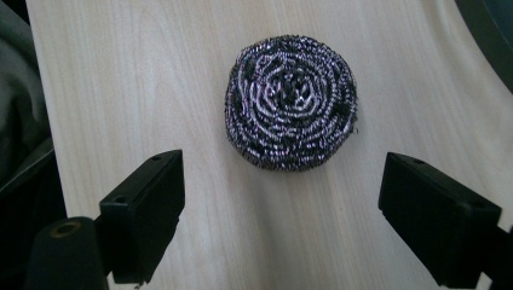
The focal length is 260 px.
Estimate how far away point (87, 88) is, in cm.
15.1
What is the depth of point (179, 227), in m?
0.145
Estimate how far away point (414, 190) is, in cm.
8.0
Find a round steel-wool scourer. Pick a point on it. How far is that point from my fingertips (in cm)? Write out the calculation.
Where the fingertips would meet: pixel (276, 160), depth ≈ 11.2 cm
Round steel-wool scourer: pixel (290, 108), depth ≈ 10.9 cm
Forward = object depth − fingertip depth = 10.9 − 11.2 = -0.3 cm
Right of the fingertips ≈ 0.6 cm
Down from the fingertips ≈ -2.2 cm
Distance = √(forward² + right² + down²) = √((-0.3)² + 0.6² + (-2.2)²) = 2.3 cm
